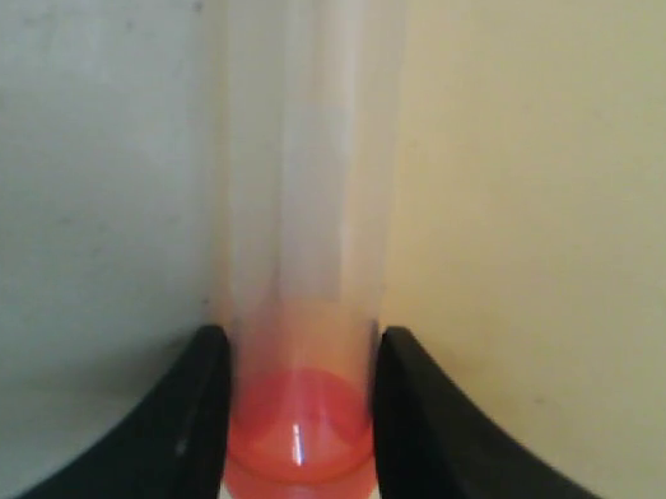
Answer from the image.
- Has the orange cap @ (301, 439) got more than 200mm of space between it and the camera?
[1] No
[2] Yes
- [1]
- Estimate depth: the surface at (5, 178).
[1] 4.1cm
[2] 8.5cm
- [2]
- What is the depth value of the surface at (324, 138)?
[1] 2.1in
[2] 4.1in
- [2]
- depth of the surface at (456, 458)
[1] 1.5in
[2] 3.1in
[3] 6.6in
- [2]
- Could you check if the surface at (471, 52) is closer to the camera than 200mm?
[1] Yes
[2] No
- [1]
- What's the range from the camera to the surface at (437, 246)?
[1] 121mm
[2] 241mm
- [1]
